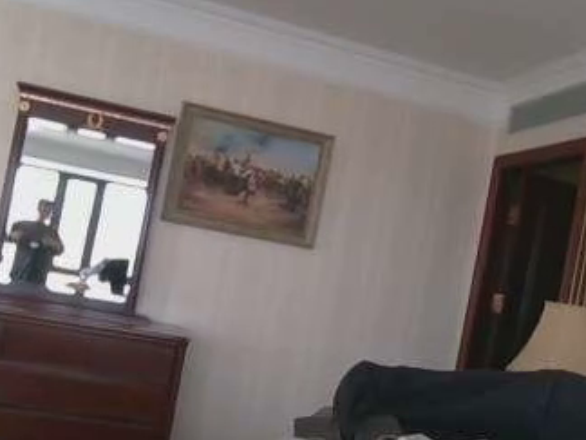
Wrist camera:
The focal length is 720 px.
In camera coordinates, the surface at [331, 377] has a depth of 12.2 feet.
In this photo, of the surface at [409, 181] and the surface at [429, 28], the one closer to the camera is the surface at [429, 28].
Relative to the camera, the surface at [203, 328] sits at a depth of 11.8 feet.
The photo places the surface at [203, 243] at a depth of 11.8 feet.
